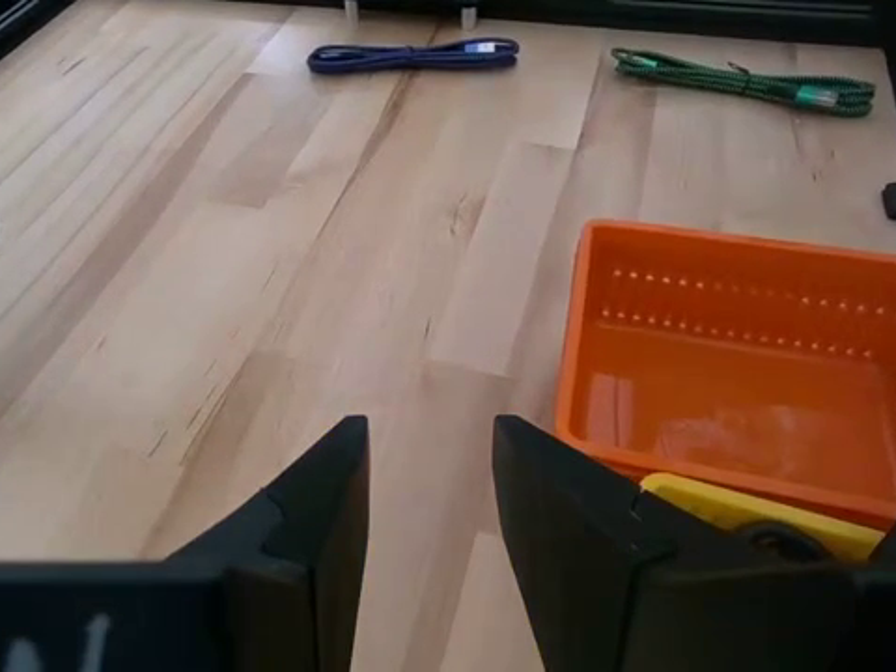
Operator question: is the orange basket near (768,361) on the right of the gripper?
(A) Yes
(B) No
(A) Yes
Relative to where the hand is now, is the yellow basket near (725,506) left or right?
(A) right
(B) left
(A) right
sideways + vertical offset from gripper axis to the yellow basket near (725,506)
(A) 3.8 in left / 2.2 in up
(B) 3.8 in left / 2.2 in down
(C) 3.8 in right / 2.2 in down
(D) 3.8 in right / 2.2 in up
(C) 3.8 in right / 2.2 in down
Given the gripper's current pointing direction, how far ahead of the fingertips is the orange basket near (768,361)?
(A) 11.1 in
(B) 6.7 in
(B) 6.7 in
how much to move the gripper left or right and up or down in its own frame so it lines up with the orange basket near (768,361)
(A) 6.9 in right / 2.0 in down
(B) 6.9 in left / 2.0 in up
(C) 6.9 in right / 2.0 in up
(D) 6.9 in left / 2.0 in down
(A) 6.9 in right / 2.0 in down
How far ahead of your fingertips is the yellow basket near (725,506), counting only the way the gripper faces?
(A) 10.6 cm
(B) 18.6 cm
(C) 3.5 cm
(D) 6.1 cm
(D) 6.1 cm
